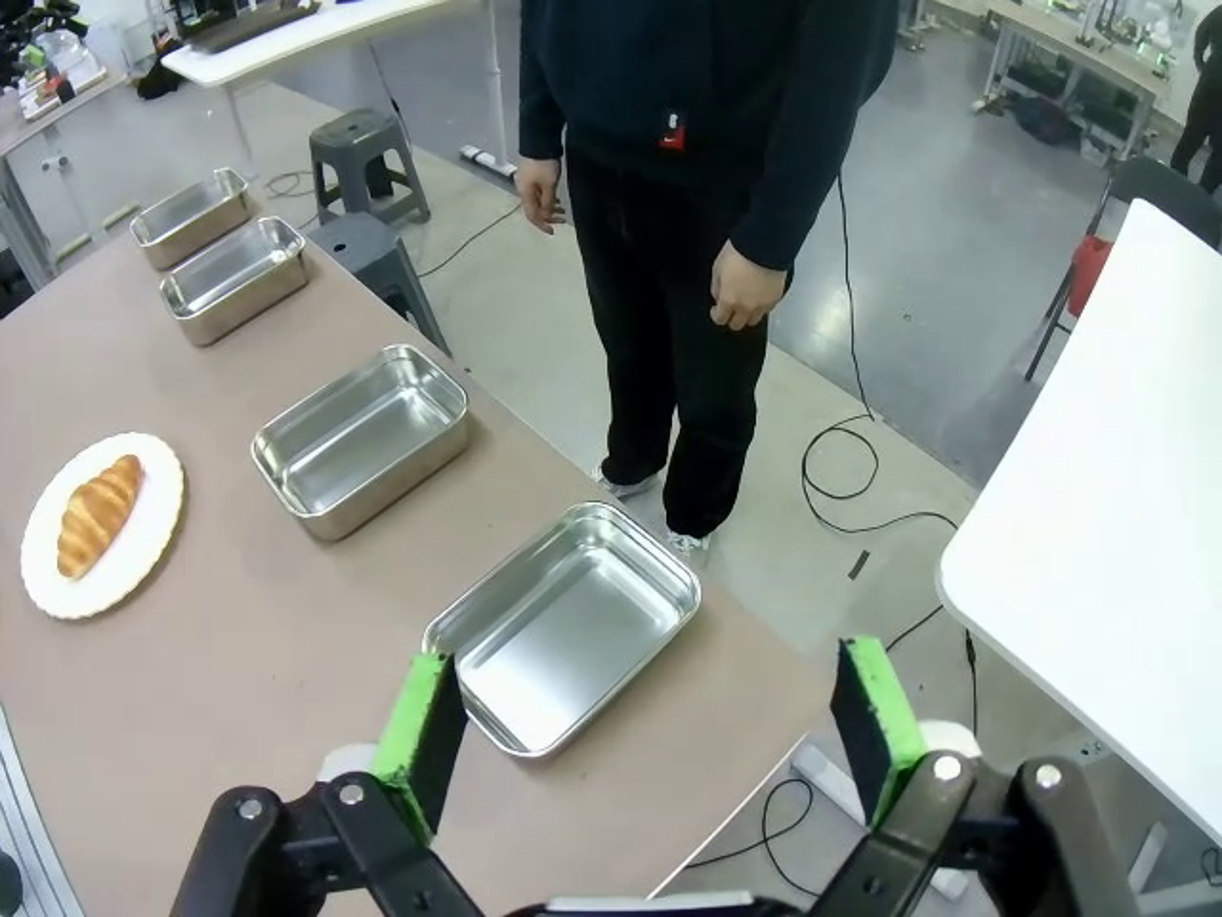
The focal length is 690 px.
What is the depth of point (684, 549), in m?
1.502
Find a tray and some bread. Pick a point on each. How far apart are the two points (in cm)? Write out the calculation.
Tray: at (558, 629), depth ≈ 52.5 cm
Bread: at (100, 505), depth ≈ 54.5 cm
Difference in the image plane ≈ 46.8 cm
Depth difference = 54.5 - 52.5 = 2.0 cm
Straight-line distance = sqrt(difference in the image plane^2 + depth difference^2) = sqrt(46.8^2 + 2.0^2) = 46.8 cm
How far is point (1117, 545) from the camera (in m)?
0.579
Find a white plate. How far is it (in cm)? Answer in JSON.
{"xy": [146, 533], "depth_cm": 56.2}
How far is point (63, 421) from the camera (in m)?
0.663
